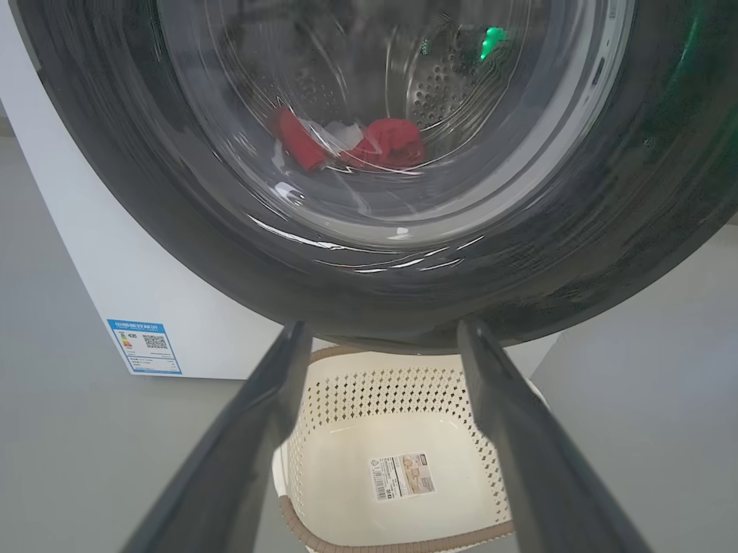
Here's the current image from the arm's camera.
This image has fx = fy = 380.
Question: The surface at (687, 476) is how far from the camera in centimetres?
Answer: about 54.1cm

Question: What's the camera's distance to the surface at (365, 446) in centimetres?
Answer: about 49.9cm

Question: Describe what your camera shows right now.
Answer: A front-loading washer with its round door shut and a few red and white items inside sits above a cream basket that is empty apart from a label, with my two gripper fingers in the foreground.

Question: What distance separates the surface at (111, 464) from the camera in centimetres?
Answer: about 42.8cm

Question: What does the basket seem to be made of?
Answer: It looks like it is made of plastic.

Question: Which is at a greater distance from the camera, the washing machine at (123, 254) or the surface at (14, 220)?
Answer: the surface at (14, 220)

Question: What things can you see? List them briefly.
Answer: Washing machine, red and white items, basket, stickers, gripper fingers.

